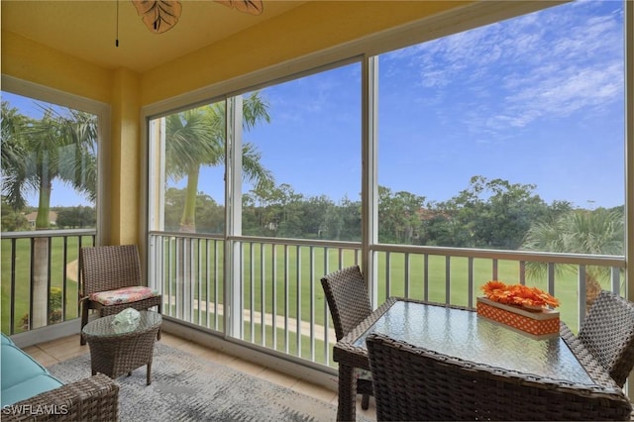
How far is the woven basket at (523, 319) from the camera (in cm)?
119.3
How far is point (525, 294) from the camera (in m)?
1.284
